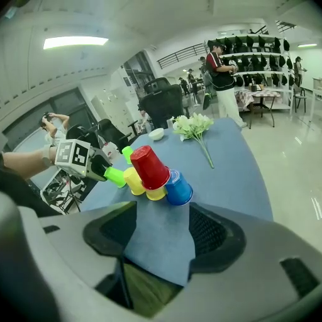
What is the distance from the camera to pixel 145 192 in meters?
0.312

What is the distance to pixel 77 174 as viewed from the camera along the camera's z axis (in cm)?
20.5

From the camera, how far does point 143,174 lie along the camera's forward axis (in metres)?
0.189

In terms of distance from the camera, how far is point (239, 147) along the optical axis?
0.279m

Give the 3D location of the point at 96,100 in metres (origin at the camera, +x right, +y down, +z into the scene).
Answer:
(-1.904, -1.758, 2.170)

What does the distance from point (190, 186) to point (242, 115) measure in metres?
2.677

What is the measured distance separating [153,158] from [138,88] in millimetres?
5269

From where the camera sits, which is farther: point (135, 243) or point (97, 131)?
point (97, 131)

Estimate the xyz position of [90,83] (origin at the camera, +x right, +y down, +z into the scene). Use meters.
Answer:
(-2.360, -2.530, 2.133)

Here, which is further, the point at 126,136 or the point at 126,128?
the point at 126,128

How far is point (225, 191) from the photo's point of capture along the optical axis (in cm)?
20.4

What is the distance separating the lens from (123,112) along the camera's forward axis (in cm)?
286.3

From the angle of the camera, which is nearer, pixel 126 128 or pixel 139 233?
pixel 139 233

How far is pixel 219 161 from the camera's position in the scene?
28.1 cm

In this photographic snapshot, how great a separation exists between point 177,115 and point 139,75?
5.019 metres

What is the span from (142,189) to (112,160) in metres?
2.766

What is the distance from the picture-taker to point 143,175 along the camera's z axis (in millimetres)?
189

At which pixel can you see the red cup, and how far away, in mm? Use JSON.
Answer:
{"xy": [149, 166], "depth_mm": 179}
